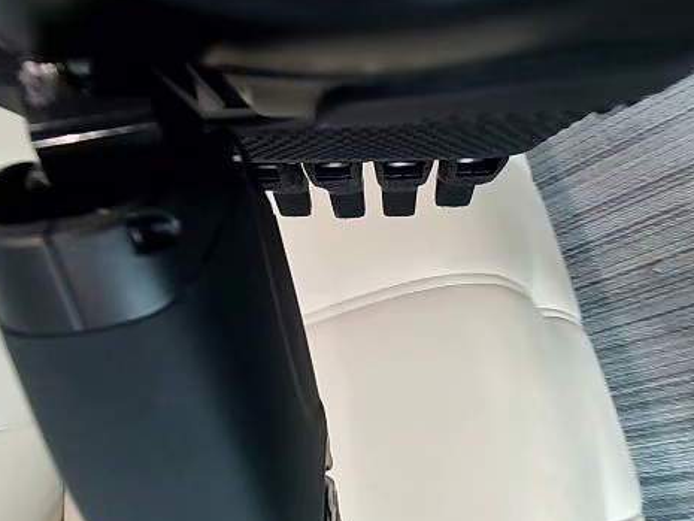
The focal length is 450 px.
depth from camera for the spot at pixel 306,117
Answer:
Estimated at 5.9cm.
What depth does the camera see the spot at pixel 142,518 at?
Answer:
5.9cm, roughly.
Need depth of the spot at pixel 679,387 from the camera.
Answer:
Somewhere near 61.5cm.
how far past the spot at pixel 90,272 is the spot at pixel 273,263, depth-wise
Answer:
About 2.2cm.
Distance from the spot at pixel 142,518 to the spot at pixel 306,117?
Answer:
That's roughly 5.8cm.
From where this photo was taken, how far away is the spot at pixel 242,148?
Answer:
It's 7.0cm away.
